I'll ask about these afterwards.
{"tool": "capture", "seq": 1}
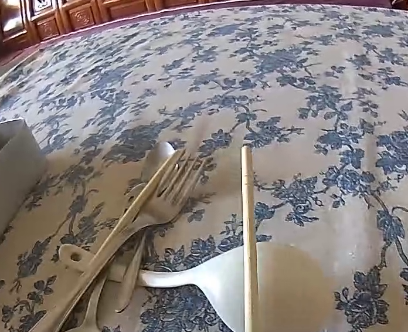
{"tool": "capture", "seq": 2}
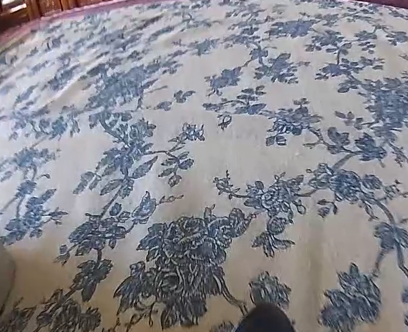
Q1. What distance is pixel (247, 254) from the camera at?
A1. Around 15.9 centimetres.

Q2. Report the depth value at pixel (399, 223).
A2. The depth is 15.7 centimetres.

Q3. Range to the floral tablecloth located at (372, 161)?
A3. About 19.3 centimetres from the camera.

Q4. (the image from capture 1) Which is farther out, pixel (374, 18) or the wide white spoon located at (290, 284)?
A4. My answer is pixel (374, 18).

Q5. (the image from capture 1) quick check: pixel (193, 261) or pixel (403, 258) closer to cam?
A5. Looks like pixel (403, 258).

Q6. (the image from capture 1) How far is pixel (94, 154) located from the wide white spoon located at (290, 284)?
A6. I'd say 24.3 centimetres.

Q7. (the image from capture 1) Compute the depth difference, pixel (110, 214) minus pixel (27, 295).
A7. By about 4.0 centimetres.

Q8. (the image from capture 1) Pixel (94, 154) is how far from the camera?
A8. 33.7 centimetres or so.

